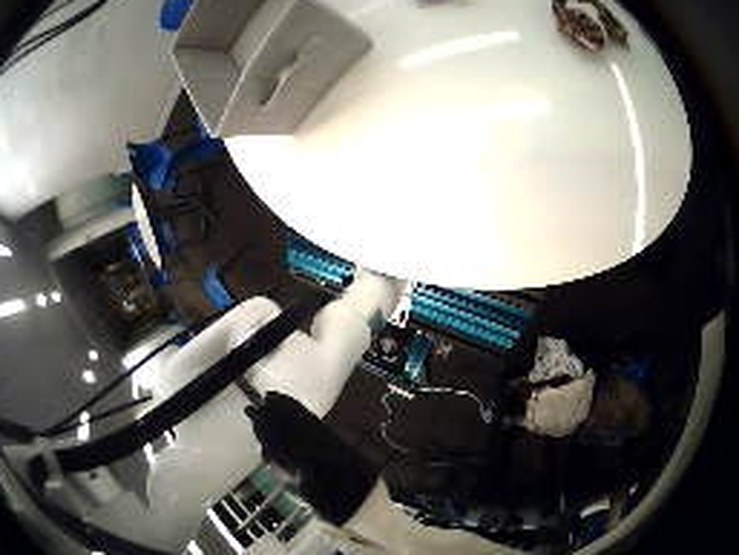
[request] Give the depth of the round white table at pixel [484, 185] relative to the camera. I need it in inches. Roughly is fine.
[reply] 10 in.
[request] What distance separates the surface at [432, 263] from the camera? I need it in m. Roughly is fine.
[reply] 0.35 m.
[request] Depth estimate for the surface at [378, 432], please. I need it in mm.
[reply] 2336 mm.
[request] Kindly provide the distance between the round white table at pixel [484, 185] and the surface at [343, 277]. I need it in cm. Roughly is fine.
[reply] 37 cm.
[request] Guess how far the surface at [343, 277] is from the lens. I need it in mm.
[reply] 531 mm.
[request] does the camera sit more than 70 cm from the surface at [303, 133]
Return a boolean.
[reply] False
